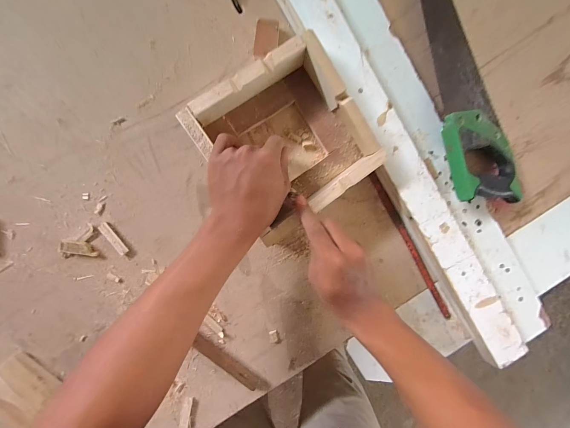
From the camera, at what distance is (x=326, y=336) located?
1.401 feet

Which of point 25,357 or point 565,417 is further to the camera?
point 565,417

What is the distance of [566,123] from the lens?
430mm

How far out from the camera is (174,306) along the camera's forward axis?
25.5cm

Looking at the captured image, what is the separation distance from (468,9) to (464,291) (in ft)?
1.40

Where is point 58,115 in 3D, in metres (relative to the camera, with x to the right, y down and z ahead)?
(-0.316, -0.137, 0.375)

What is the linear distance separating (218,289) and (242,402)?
0.26 m

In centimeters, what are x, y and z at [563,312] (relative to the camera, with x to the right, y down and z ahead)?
(130.8, 46.3, 126.3)

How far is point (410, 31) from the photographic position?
0.39 m

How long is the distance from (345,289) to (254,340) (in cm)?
19.8

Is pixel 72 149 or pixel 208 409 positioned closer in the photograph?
pixel 72 149

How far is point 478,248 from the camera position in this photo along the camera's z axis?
0.42m

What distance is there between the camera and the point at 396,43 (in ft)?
1.27

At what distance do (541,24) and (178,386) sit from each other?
0.79 metres

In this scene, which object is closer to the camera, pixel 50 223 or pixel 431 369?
pixel 431 369

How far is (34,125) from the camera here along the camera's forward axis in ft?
1.22

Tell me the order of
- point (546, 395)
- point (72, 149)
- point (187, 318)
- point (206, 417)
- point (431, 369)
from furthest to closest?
1. point (546, 395)
2. point (206, 417)
3. point (72, 149)
4. point (431, 369)
5. point (187, 318)

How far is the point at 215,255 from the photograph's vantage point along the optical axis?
0.28 meters

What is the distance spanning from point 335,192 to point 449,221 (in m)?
0.18

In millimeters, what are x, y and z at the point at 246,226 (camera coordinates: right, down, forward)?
(-43, 14, 300)

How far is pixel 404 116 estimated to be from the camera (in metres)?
0.39

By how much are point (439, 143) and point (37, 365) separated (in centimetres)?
67.5

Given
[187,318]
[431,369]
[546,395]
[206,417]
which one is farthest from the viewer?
[546,395]
